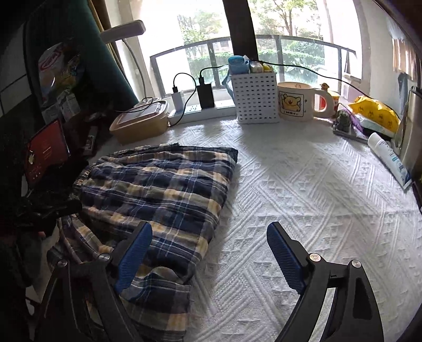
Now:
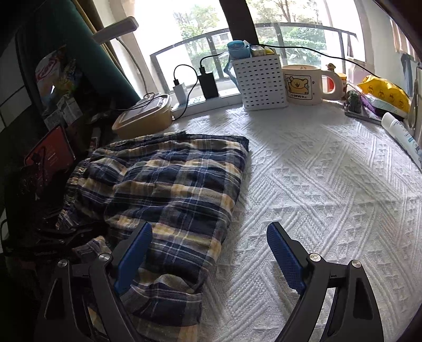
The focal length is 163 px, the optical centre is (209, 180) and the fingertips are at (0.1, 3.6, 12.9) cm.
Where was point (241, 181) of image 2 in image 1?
[228, 188]
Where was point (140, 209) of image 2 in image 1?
[134, 208]
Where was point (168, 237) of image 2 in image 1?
[160, 234]
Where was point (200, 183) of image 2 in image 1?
[190, 189]
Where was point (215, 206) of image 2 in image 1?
[202, 209]
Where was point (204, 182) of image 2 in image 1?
[193, 188]
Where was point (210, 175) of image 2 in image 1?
[199, 183]
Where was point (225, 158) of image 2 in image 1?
[213, 168]
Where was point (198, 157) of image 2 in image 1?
[189, 166]
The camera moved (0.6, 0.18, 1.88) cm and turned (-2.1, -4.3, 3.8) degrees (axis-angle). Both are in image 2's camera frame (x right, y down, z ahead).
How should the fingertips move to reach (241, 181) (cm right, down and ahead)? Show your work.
Same point in image 1: (228, 188)
Lens distortion: small
Corrected for the turn = (228, 188) rotated by (2.1, 4.3, -3.8) degrees = (241, 180)
Shift in y = 180 - 181 = -1 px, too small to triangulate
Estimated depth: about 16.9 cm
Right of the camera = (x - centre x) * depth / focal length = (241 - 209) * 16.9 / 163 = 3.3 cm
Down from the camera = (y - centre y) * depth / focal length = (181 - 180) * 16.9 / 163 = 0.1 cm
Offset = (right, down, depth) - fingertips = (3.3, 0.1, 16.9) - (0.1, 3.6, 12.9) = (3.2, -3.5, 4.0) cm
Between the fingers? no
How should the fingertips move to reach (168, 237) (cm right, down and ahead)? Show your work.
Same point in image 1: (160, 234)
Lens distortion: small
Corrected for the turn = (160, 234) rotated by (2.1, 4.3, -3.8) degrees = (177, 229)
Shift in x = 177 - 168 = 9 px, too small to triangulate
Estimated depth: about 11.6 cm
Right of the camera: about -3.1 cm
Down from the camera: about 4.4 cm
Offset = (right, down, depth) - fingertips = (-3.1, 4.4, 11.6) - (0.1, 3.6, 12.9) = (-3.2, 0.8, -1.3) cm
Between the fingers? maybe
